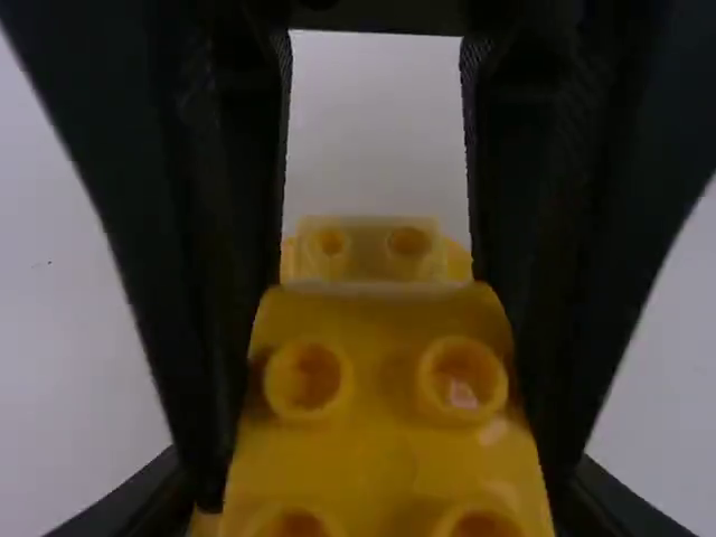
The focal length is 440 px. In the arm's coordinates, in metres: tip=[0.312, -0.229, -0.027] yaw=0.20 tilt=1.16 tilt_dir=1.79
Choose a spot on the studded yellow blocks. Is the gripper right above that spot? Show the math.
Studded yellow blocks: pixel (383, 392)
Where the gripper would land: (369, 431)
Error right in the picture ≈ 0.004 m
Error up in the picture ≈ -0.012 m, after correcting for the viewing angle (in raw pixels, the point is above the landing spot)
Picture right, in the arm's axes = (cos(yaw), sin(yaw)) = (cos(0.20), sin(0.20)) = (0.980, 0.199)
Picture up, in the arm's axes = (-sin(yaw), cos(yaw)) = (-0.199, 0.980)
Move = error right × picture right + error up × picture up = 0.004 × (0.980, 0.199) + (-0.012) × (-0.199, 0.980) = (0.006, -0.011) m
New position = tip + move = (0.312, -0.229) + (0.006, -0.011) = (0.318, -0.240) m
Length of the move = √(0.006² + (-0.011)²) = 0.013 m
Lined up (within 0.02 m)? 0.013 < 0.02, so yes
